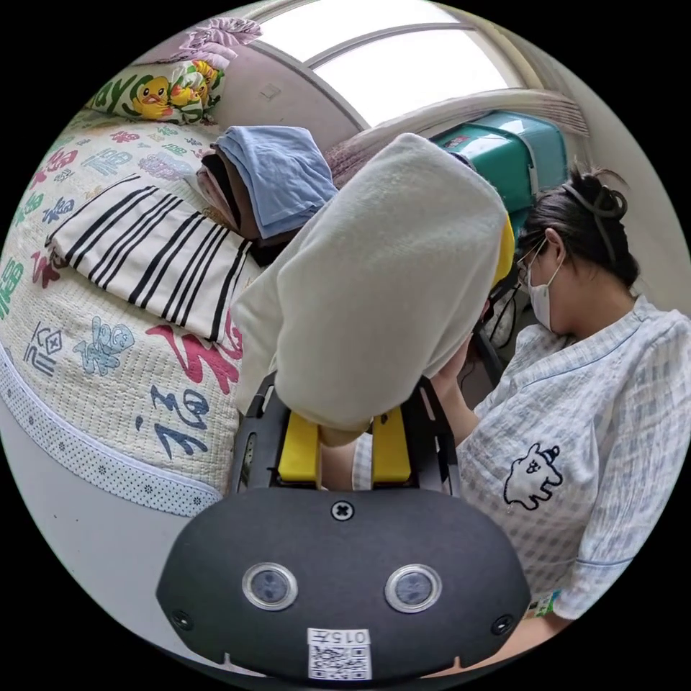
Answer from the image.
The camera is separated from the spot at (209, 201) by 14.6cm.
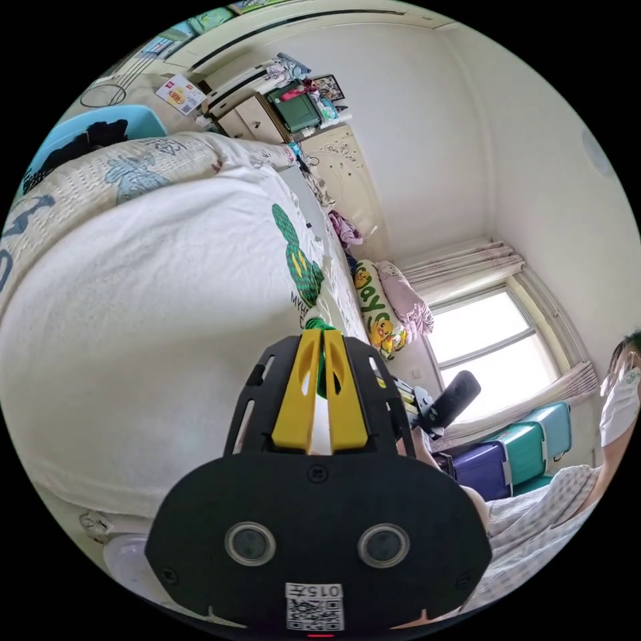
The camera is separated from the spot at (197, 325) by 11.4cm.
